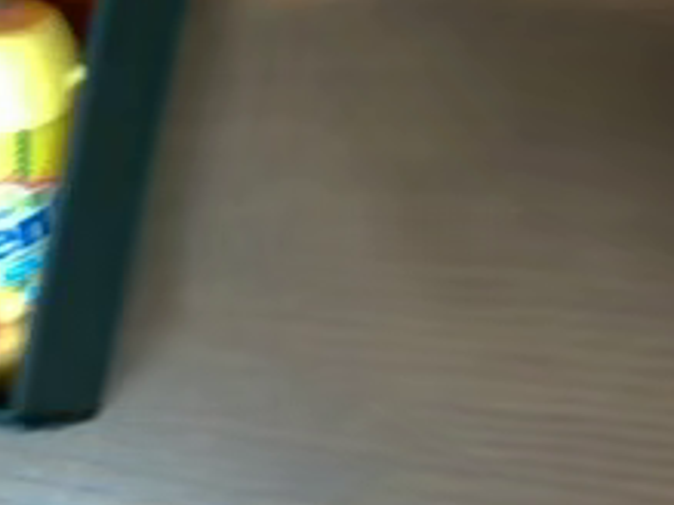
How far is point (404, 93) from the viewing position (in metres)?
0.318

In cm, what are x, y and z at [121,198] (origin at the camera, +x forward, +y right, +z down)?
(28.5, -6.2, -1.6)

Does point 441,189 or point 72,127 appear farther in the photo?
point 441,189

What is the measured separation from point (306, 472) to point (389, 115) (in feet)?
0.362

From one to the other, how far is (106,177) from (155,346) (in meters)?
0.066

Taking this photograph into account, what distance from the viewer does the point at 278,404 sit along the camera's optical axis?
0.994 ft

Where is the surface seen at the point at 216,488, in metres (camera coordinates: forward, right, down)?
(0.299, -0.036, 0.071)

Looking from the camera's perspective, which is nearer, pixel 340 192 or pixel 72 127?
pixel 72 127

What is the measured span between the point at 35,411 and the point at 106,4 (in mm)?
98

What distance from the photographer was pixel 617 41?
32.1 centimetres

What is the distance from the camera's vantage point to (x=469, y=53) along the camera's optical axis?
320mm

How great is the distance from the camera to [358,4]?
32.2cm

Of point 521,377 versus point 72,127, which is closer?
point 72,127

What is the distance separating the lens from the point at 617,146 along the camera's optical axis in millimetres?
317

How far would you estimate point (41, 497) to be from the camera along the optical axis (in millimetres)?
297

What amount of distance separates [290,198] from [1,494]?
129 mm

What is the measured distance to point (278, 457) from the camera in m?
0.301

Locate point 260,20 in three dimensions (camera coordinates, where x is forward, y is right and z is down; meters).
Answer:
(0.321, -0.025, -0.071)

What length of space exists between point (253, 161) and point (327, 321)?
54 mm

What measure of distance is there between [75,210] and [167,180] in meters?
0.076

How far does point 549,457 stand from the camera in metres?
0.303
